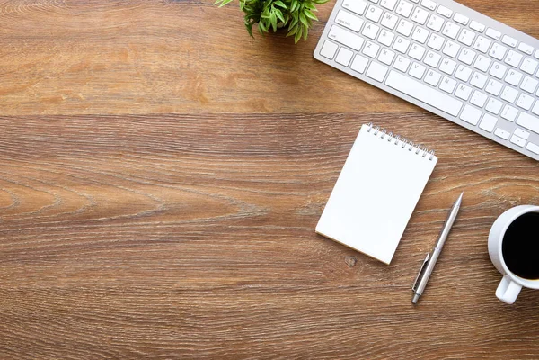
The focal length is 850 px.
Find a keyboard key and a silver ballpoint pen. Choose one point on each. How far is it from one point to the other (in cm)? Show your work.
Keyboard key: at (424, 93), depth: about 95.5 cm
Silver ballpoint pen: at (435, 253), depth: about 95.2 cm
Gap in the image plane: about 18.1 cm
Depth gap = 95.5 - 95.2 = 0.3 cm
Straight-line distance = sqrt(gap in the image plane^2 + depth gap^2) = sqrt(18.1^2 + 0.3^2) = 18.1 cm
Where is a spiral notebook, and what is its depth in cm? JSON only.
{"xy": [375, 193], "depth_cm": 95.6}
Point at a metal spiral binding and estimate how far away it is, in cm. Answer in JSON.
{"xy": [402, 141], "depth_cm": 95.6}
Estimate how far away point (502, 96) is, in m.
0.949
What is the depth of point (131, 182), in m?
0.965
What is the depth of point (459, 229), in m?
0.964
